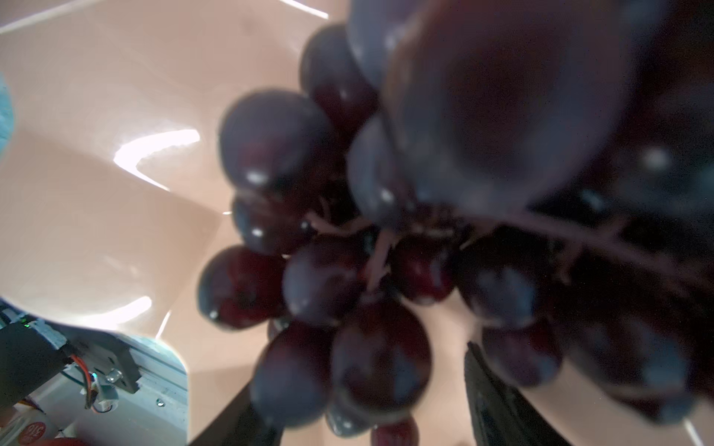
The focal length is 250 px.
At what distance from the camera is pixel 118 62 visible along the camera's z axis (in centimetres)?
7.0

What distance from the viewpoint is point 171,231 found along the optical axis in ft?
0.306

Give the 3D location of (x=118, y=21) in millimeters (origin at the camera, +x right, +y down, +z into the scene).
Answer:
(-67, -47, 64)

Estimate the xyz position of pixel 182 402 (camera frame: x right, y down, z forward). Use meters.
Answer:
(-0.194, 0.173, 0.247)

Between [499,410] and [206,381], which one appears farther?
[206,381]

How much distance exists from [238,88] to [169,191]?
5.0 cm

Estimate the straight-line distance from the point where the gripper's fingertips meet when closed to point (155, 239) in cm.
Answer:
9.1

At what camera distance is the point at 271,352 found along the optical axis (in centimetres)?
5.1

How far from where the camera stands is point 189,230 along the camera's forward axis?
0.314 feet

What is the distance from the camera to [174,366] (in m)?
0.225

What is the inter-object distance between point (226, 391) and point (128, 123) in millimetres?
93

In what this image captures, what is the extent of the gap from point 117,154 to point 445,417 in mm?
153

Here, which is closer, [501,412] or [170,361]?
[501,412]

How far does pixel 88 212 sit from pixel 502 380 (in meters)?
0.140

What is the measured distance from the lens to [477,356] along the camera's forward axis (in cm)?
8.6

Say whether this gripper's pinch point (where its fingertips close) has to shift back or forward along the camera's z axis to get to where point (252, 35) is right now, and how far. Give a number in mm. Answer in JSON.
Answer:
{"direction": "back", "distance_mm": 27}

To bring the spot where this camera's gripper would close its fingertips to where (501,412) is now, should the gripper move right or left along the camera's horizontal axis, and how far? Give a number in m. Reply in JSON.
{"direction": "right", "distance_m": 0.034}

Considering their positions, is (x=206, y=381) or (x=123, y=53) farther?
(x=206, y=381)

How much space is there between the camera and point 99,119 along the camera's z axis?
0.077m

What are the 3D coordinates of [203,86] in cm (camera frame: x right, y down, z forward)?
(-5.2, -3.7, 7.4)

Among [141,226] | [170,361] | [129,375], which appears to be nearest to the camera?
[141,226]

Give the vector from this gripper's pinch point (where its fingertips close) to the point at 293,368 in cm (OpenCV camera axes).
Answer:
(-1.5, -2.3, -4.7)

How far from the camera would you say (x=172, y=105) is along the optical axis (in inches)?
3.05

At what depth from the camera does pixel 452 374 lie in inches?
3.88

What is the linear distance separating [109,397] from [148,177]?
347mm

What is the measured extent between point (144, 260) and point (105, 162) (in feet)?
0.111

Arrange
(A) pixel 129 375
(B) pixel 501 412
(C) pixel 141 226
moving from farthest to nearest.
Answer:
(A) pixel 129 375 > (C) pixel 141 226 > (B) pixel 501 412
